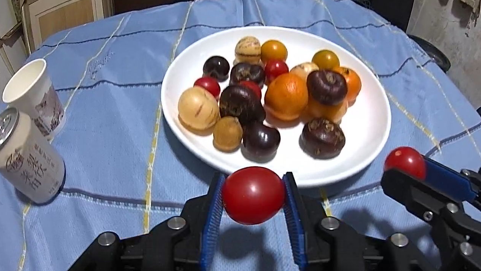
the red tomato at (254, 195) measured width ... 30 mm.
camera depth of the table at (112, 100) ... 261 mm.
farther from viewpoint the red tomato at (254, 195) vs the white plate at (373, 130) ... The white plate.
